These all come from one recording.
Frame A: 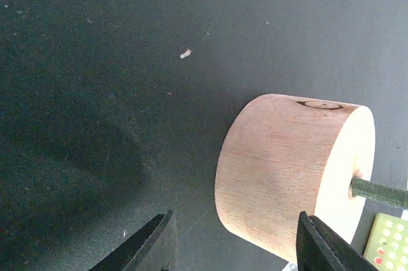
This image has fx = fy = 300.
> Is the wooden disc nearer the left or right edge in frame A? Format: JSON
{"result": "right"}
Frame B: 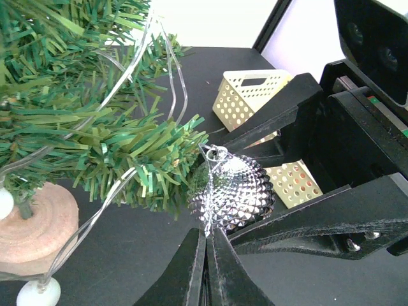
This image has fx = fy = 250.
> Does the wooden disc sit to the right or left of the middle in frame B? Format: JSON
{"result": "left"}
